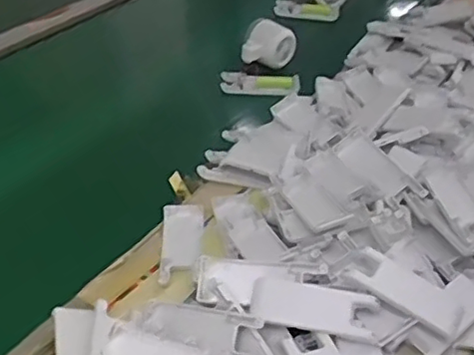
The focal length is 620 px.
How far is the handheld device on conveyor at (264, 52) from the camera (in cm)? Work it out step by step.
Edges: (220, 77), (298, 77)
Real span ≈ 10.7 cm
Apparent span = 298 − 220 = 78 px
Depth = focal length × real span ÷ apparent span = 620 × 10.7 ÷ 78 = 85.1 cm
